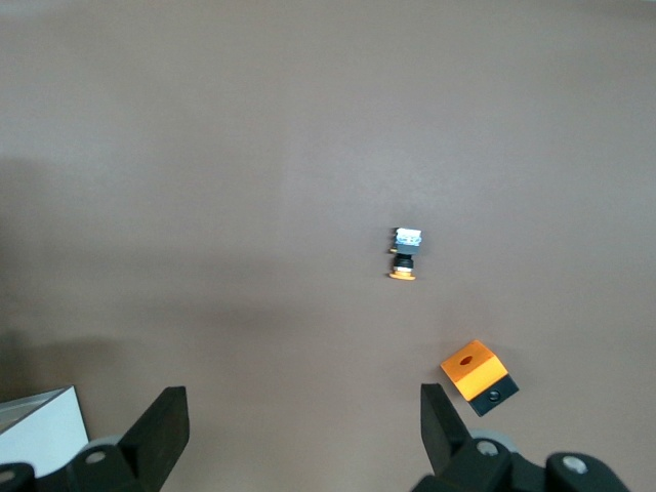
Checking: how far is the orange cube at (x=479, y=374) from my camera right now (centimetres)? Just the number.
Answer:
56.0
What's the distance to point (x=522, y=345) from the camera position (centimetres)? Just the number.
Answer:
63.5
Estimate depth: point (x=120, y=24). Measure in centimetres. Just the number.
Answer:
58.0
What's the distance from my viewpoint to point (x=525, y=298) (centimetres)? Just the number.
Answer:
62.8
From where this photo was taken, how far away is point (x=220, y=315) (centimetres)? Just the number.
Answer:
62.4
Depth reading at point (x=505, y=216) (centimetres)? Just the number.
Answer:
61.4
